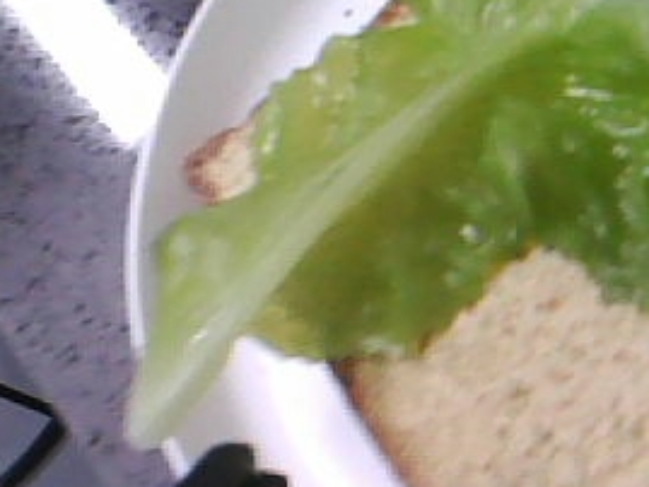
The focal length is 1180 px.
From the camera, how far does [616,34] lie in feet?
0.594

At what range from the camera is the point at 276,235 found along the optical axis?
186 mm

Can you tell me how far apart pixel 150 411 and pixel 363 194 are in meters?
0.047

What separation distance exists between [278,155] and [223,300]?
0.036 metres

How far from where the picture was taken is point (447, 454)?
0.193 m

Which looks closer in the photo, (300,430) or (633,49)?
(633,49)

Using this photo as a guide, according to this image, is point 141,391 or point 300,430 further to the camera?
point 300,430

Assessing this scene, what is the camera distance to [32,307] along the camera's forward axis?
270mm

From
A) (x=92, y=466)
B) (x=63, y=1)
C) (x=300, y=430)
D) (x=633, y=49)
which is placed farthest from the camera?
(x=63, y=1)

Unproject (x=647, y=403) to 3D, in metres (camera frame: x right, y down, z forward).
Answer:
(0.050, 0.025, 0.180)

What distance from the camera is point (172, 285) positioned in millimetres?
192

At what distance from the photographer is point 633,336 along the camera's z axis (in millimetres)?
185

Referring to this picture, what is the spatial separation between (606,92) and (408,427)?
6.4 centimetres

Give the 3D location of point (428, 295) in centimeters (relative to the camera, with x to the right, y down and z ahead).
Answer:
(1.8, 0.9, 20.1)

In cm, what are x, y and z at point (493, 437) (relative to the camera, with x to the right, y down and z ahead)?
(2.7, 3.1, 19.0)

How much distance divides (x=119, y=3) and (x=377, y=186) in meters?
0.123

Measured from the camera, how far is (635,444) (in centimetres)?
17.9

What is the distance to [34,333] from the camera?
267 millimetres

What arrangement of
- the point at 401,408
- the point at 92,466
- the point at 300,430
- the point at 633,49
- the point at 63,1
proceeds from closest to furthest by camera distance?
the point at 633,49
the point at 401,408
the point at 300,430
the point at 92,466
the point at 63,1

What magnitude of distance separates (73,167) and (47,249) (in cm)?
2.0

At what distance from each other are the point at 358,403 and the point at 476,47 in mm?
64

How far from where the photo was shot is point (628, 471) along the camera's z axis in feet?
0.585

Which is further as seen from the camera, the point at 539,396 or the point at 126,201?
the point at 126,201
